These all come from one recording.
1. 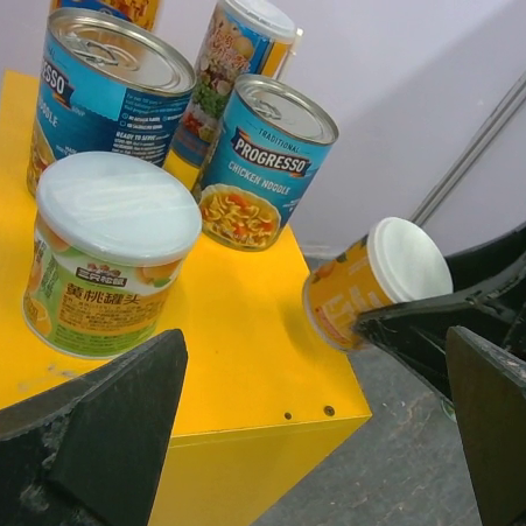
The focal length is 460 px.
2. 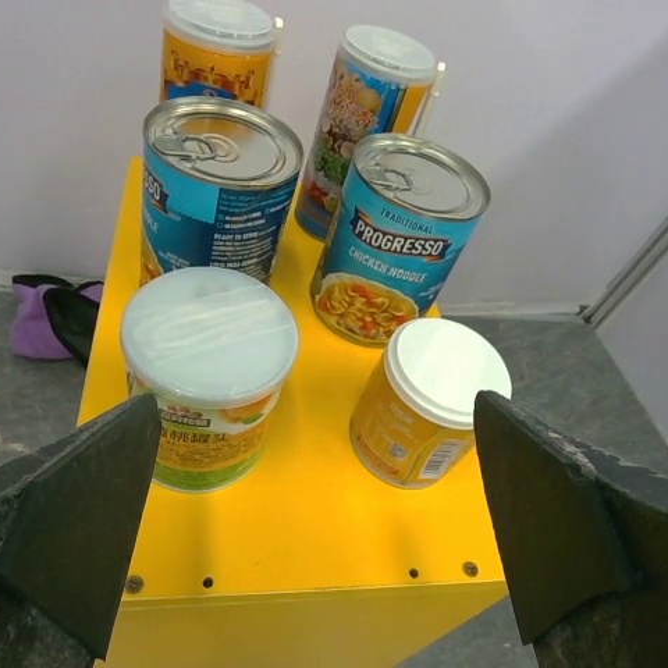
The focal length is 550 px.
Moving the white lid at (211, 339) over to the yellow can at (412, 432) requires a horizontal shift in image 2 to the right.
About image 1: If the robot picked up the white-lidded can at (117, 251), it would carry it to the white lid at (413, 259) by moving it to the right in the frame.
